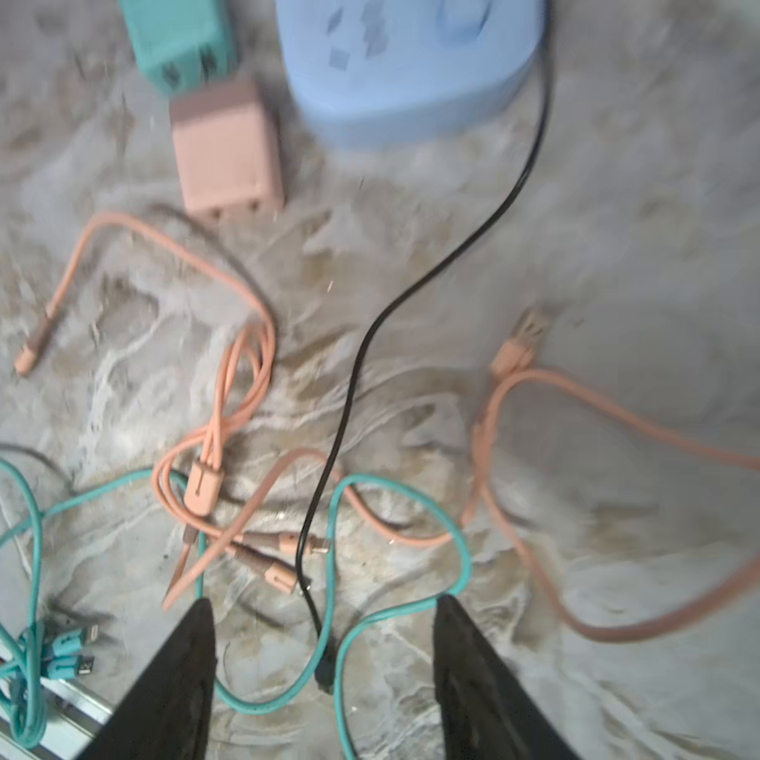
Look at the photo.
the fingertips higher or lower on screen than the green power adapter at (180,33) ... lower
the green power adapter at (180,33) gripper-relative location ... 0.061 m left, then 0.128 m up, then 0.152 m forward
